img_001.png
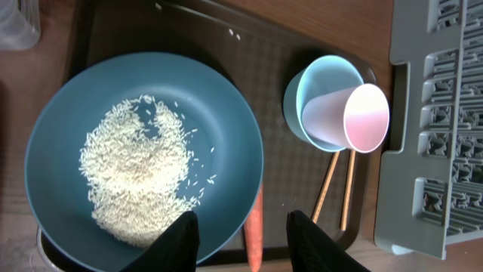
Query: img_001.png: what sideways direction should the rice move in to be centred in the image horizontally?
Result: Right.
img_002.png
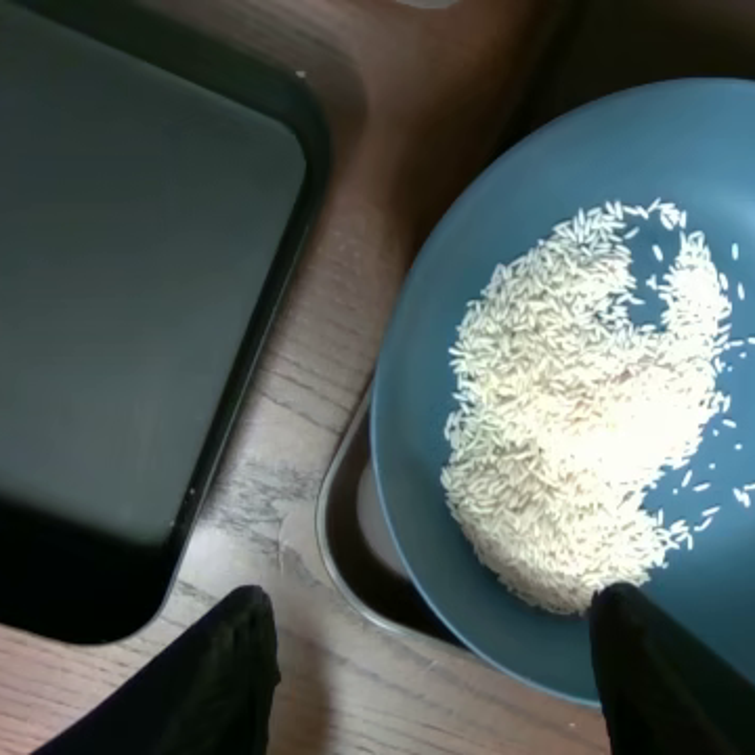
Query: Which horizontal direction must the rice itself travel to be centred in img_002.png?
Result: Left.
